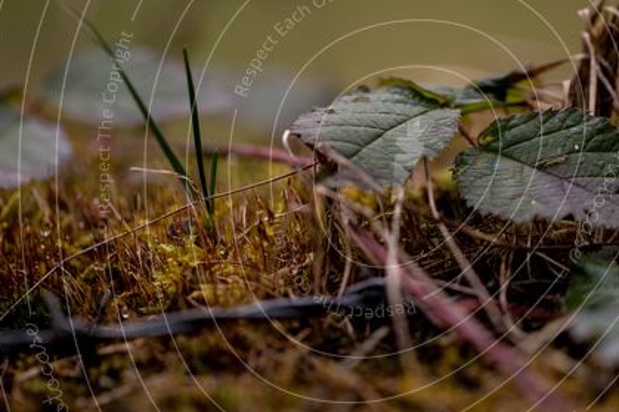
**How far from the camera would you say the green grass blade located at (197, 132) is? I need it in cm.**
29.2 centimetres

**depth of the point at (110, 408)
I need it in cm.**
26.0 centimetres

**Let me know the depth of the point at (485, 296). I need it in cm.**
27.5 centimetres

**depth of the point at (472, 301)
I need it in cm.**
27.6 centimetres

